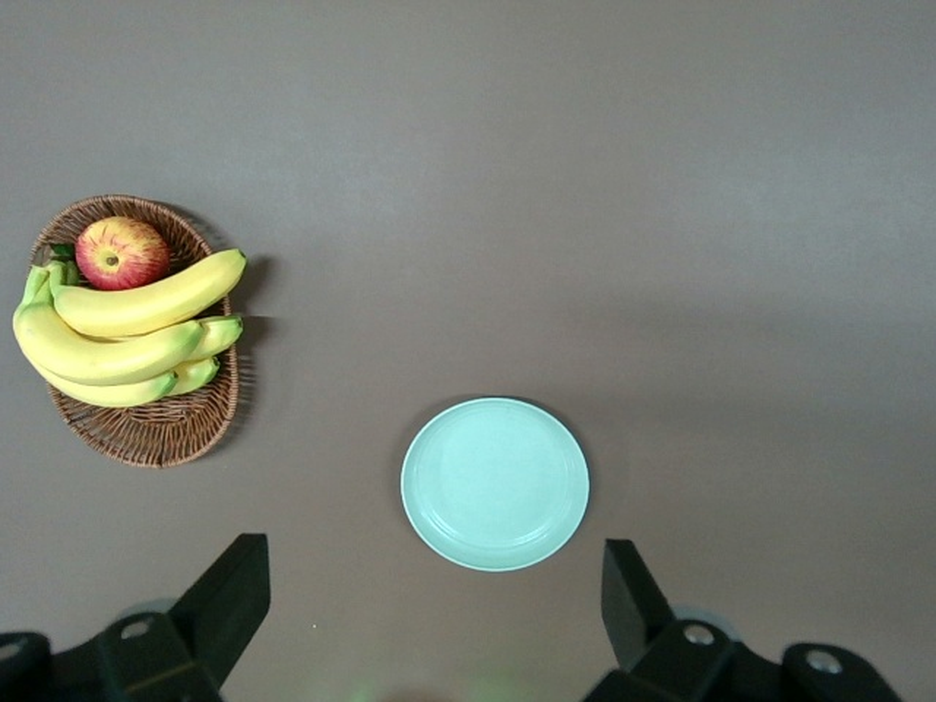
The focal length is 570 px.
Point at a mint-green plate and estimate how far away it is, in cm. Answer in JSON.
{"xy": [495, 483], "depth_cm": 62.1}
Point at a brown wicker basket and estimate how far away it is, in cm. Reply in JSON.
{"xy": [146, 433], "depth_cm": 61.3}
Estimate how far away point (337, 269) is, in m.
0.583
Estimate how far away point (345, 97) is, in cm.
54.6
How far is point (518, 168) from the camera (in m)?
0.555
